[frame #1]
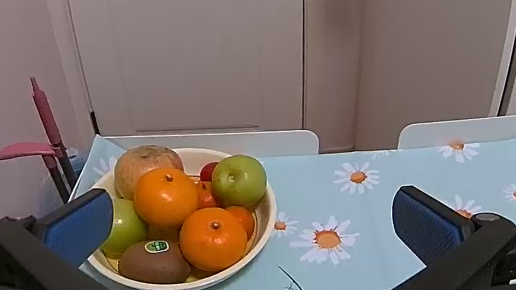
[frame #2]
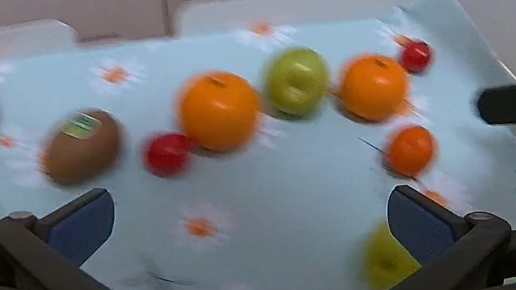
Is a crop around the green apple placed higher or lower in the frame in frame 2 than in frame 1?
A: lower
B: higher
B
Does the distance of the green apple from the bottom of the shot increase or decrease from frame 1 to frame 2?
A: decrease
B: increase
B
